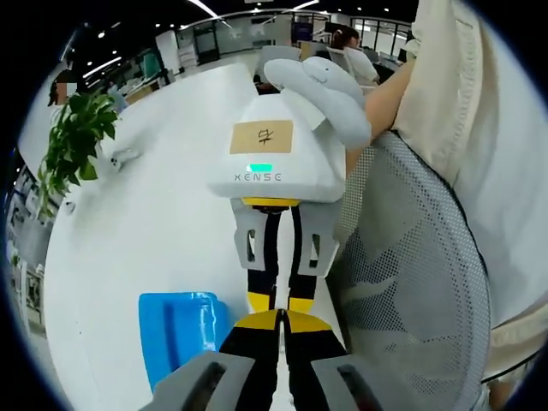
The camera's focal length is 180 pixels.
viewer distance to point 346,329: 9.0 inches
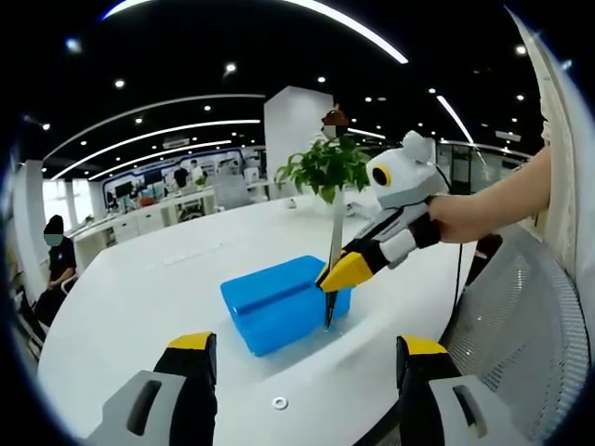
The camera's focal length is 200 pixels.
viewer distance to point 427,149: 6.5 inches
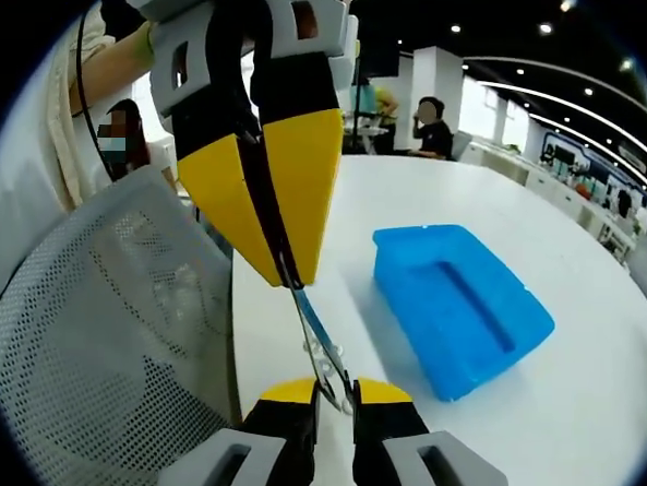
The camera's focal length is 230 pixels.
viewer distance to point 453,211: 16.2 inches
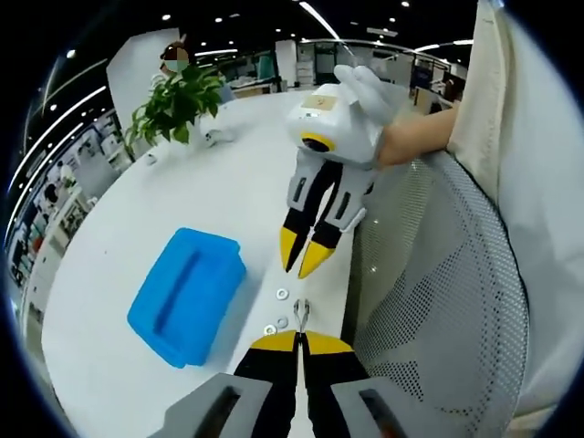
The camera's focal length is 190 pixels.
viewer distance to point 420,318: 7.0 inches
